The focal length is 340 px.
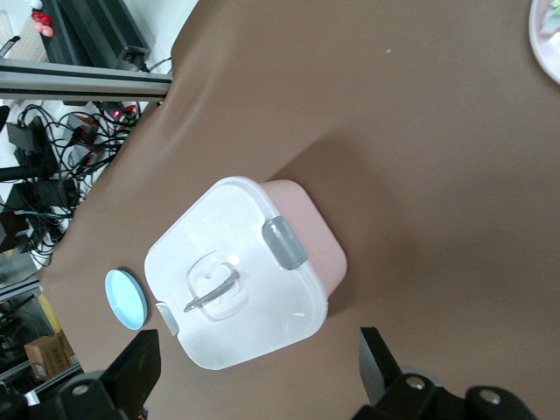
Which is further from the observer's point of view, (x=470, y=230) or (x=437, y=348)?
(x=437, y=348)

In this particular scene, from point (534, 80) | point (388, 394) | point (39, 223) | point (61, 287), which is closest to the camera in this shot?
point (388, 394)

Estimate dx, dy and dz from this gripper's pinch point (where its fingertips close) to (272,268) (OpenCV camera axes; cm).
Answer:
(-0.1, 1.2, 26.3)

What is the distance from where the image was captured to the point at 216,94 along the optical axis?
0.61 metres

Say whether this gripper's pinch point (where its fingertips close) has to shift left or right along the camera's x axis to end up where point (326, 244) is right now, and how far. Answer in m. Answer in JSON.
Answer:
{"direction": "right", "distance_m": 0.076}

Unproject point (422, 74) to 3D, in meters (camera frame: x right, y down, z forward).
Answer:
(0.174, -0.170, 0.418)

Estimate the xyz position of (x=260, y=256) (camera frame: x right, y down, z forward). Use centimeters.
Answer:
(-2.8, 5.8, 43.4)

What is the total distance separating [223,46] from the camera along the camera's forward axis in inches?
22.56

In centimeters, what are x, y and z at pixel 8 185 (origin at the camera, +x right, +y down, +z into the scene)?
(-101.7, -9.5, 124.6)

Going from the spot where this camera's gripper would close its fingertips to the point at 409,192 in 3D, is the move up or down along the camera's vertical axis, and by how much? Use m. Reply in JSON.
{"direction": "up", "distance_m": 0.086}

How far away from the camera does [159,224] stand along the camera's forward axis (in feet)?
2.61

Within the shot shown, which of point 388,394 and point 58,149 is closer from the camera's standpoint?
point 388,394

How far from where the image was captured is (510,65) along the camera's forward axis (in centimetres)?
36.8

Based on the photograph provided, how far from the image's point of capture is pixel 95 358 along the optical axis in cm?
122.5

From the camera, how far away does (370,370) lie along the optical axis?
0.423ft

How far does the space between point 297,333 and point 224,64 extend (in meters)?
0.45

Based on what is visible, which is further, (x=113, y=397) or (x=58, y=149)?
(x=58, y=149)

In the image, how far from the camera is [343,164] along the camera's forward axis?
0.51 m

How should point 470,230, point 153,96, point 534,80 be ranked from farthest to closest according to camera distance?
point 153,96
point 470,230
point 534,80

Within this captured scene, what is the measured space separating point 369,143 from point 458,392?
38.5 centimetres

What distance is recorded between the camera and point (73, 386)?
10.4 centimetres

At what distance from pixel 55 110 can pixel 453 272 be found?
1.08 meters

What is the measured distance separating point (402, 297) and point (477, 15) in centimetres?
37.3

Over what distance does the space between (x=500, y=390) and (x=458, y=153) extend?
37.8cm

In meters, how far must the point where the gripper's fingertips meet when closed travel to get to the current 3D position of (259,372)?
0.64

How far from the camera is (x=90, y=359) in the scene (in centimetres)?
125.4
